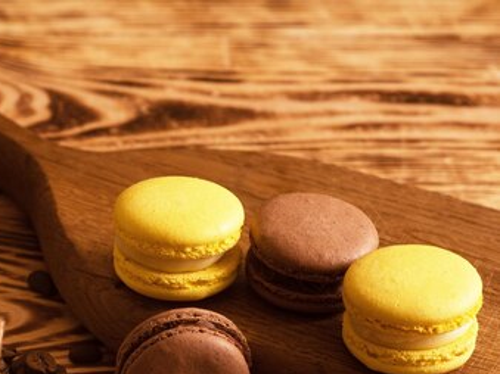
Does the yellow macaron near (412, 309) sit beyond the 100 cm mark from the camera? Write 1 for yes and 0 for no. 0
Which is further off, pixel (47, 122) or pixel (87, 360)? Pixel (47, 122).
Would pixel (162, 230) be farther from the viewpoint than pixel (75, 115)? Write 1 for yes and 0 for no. 0
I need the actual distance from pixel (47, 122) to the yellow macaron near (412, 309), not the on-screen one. Approx. 25.3 cm.
